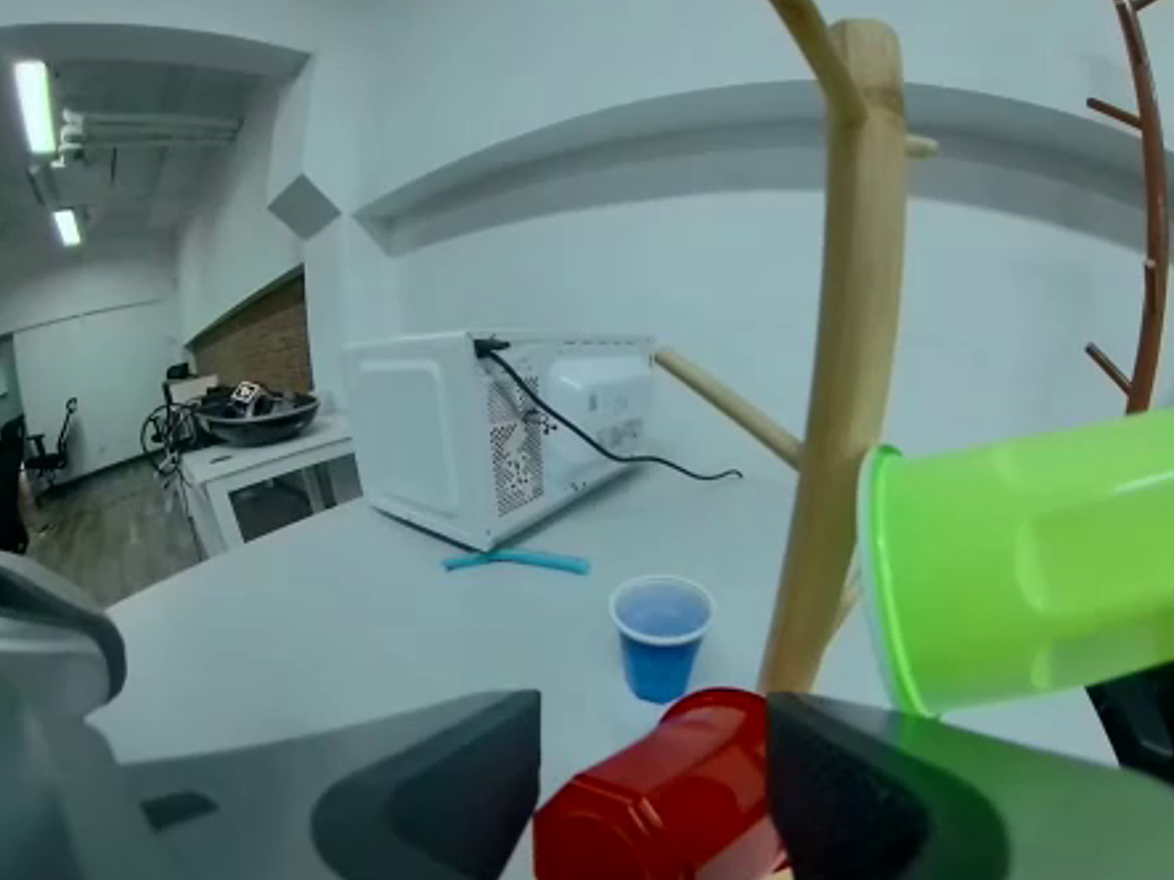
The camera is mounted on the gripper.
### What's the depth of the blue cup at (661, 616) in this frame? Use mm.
The range from the camera to the blue cup at (661, 616) is 294 mm.

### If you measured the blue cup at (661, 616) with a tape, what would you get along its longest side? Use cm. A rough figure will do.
Based on the photo, the length of the blue cup at (661, 616) is estimated at 9 cm.

